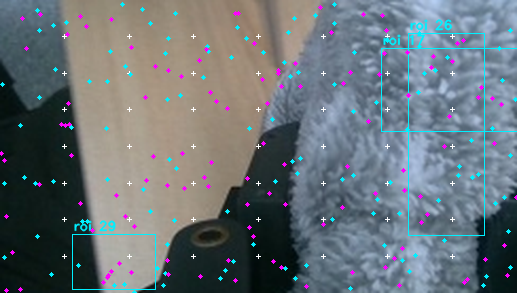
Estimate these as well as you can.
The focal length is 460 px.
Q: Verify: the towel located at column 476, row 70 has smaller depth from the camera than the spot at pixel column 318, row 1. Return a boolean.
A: true
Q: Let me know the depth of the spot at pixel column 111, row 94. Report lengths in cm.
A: 23.3 cm
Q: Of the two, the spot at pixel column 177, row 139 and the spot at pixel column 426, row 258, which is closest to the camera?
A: the spot at pixel column 426, row 258
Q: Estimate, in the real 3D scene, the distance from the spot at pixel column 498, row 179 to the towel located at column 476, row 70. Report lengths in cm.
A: 1.7 cm
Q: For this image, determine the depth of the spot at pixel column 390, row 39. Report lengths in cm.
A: 6.7 cm
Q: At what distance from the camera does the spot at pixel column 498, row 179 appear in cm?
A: 6.5 cm
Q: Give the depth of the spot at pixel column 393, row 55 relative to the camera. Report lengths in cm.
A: 6.7 cm
